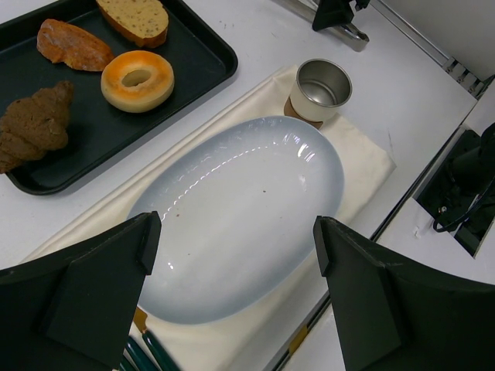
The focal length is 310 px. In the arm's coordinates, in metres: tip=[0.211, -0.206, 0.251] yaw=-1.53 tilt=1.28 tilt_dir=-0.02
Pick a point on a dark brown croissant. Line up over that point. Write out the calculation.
Dark brown croissant: at (35, 124)
Spot straight below the gripper: (201, 274)
Error right in the picture ≈ -0.194 m
Error up in the picture ≈ 0.145 m
Picture right, in the arm's axes = (cos(yaw), sin(yaw)) = (cos(-1.53), sin(-1.53)) = (0.041, -0.999)
Picture up, in the arm's axes = (-sin(yaw), cos(yaw)) = (0.999, 0.041)
Move = error right × picture right + error up × picture up = -0.194 × (0.041, -0.999) + 0.145 × (0.999, 0.041) = (0.137, 0.200) m
Target = tip + move = (0.211, -0.206) + (0.137, 0.200) = (0.348, -0.006) m
Length of the move = √(0.137² + 0.200²) = 0.242 m
Lined up to begin with (within 0.02 m)? 0.242 ≥ 0.02, so no
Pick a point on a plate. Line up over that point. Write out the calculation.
Plate: at (240, 201)
Spot straight below the gripper: (201, 274)
Error right in the picture ≈ 0.044 m
Error up in the picture ≈ 0.094 m
Picture right, in the arm's axes = (cos(yaw), sin(yaw)) = (cos(-1.53), sin(-1.53)) = (0.041, -0.999)
Picture up, in the arm's axes = (-sin(yaw), cos(yaw)) = (0.999, 0.041)
Move = error right × picture right + error up × picture up = 0.044 × (0.041, -0.999) + 0.094 × (0.999, 0.041) = (0.096, -0.040) m
Target = tip + move = (0.211, -0.206) + (0.096, -0.040) = (0.307, -0.246) m
Length of the move = √(0.096² + (-0.040)²) = 0.104 m
Lined up to begin with (within 0.02 m)? 0.104 ≥ 0.02, so no
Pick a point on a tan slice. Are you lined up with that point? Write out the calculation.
Tan slice: at (133, 19)
Spot straight below the gripper: (201, 274)
Error right in the picture ≈ -0.126 m
Error up in the picture ≈ 0.353 m
Picture right, in the arm's axes = (cos(yaw), sin(yaw)) = (cos(-1.53), sin(-1.53)) = (0.041, -0.999)
Picture up, in the arm's axes = (-sin(yaw), cos(yaw)) = (0.999, 0.041)
Move = error right × picture right + error up × picture up = -0.126 × (0.041, -0.999) + 0.353 × (0.999, 0.041) = (0.347, 0.140) m
Target = tip + move = (0.211, -0.206) + (0.347, 0.140) = (0.558, -0.066) m
Length of the move = √(0.347² + 0.140²) = 0.374 m
Lined up (within 0.02 m)? 0.374 ≥ 0.02, so no
